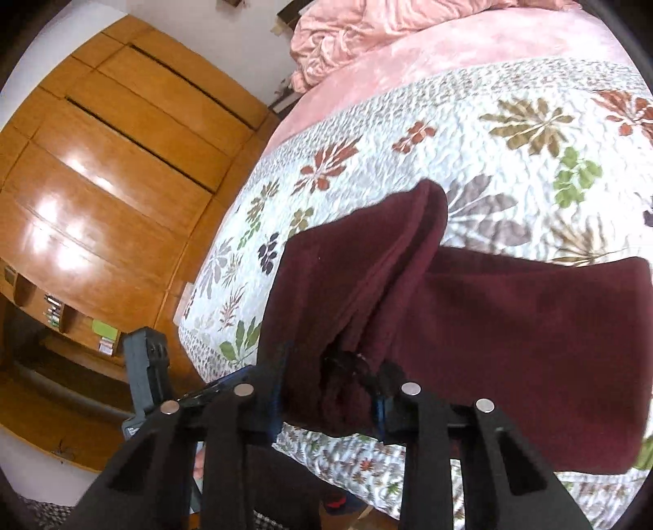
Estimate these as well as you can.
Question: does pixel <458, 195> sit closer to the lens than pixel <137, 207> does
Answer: Yes.

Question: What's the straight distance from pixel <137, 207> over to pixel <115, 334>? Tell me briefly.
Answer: That's roughly 0.89 metres.

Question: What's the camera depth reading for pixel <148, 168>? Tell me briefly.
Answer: The camera is 1.32 metres from pixel <148, 168>.

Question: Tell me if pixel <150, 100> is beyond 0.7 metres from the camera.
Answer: Yes.

